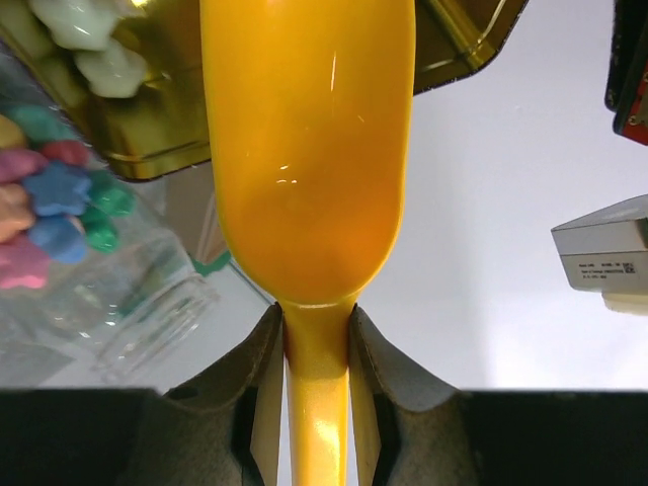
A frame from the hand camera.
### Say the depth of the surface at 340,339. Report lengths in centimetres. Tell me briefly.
The surface at 340,339 sits 12.8 centimetres from the camera.

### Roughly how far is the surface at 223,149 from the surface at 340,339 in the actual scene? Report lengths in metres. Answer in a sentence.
The direct distance between the surface at 223,149 and the surface at 340,339 works out to 0.069 metres.

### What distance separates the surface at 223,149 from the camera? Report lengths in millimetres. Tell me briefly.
The surface at 223,149 sits 107 millimetres from the camera.

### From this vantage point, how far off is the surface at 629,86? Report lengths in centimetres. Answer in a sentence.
From where the picture was taken, the surface at 629,86 is about 9.7 centimetres away.

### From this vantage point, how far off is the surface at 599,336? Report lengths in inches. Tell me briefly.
The depth of the surface at 599,336 is 23.5 inches.

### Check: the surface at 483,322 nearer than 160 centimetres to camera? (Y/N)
Y

